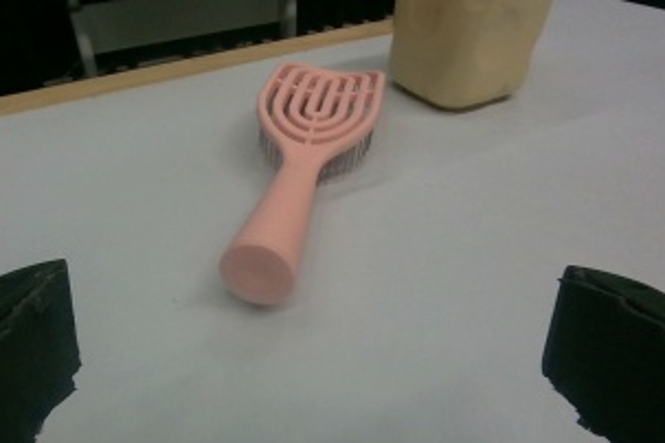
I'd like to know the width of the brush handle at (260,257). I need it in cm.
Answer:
around 2.5 centimetres
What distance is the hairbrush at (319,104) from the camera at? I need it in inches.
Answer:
around 11.5 inches
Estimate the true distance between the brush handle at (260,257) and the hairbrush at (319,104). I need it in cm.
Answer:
around 14.8 centimetres
